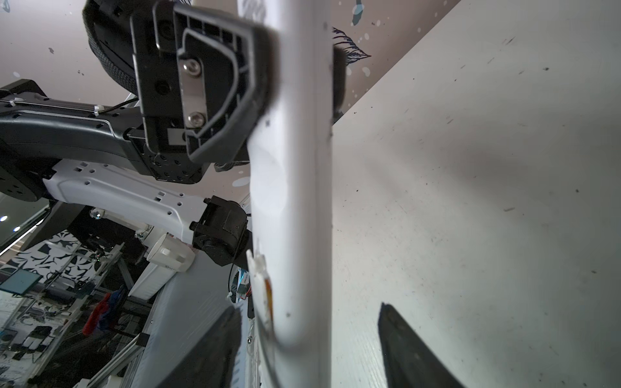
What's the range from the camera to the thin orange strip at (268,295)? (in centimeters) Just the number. 8.0
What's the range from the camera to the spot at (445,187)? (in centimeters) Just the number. 27.0
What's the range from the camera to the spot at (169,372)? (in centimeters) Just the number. 44.4
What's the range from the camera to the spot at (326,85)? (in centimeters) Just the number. 5.8
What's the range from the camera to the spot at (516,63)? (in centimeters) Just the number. 30.2
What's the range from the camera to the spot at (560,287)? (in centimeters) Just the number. 16.3
